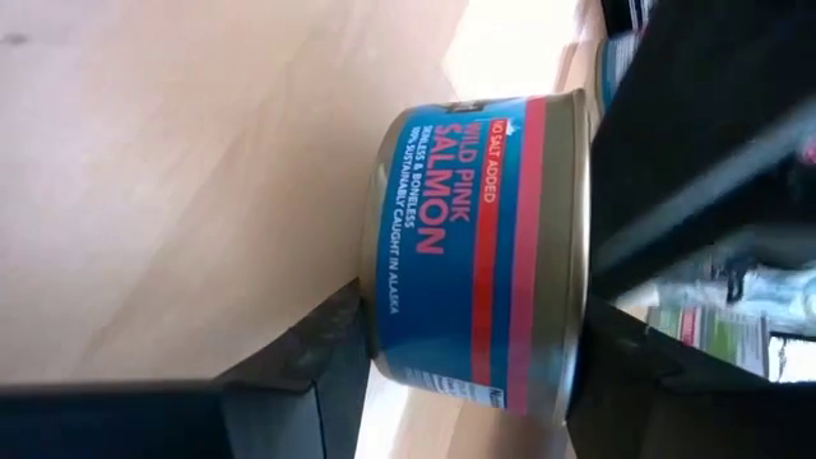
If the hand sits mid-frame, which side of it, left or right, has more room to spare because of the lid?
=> left
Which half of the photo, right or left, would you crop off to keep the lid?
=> left
